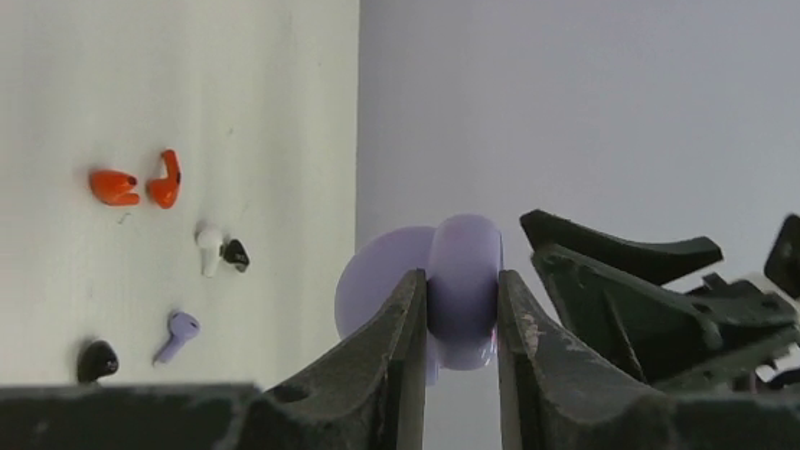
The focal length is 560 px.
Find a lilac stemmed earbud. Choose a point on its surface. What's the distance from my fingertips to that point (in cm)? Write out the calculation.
Where the fingertips would meet: at (461, 280), depth ≈ 14.9 cm
Lilac stemmed earbud: at (183, 328), depth ≈ 30.3 cm
Ahead = object depth − fingertip depth = 30.3 − 14.9 = 15.4 cm
Right of the fingertips ≈ -15.3 cm
Down from the fingertips ≈ 4.6 cm
Distance = √(ahead² + right² + down²) = √(15.4² + (-15.3)² + 4.6²) = 22.2 cm
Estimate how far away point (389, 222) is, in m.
0.830
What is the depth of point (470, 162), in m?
0.826
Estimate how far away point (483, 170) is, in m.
0.826
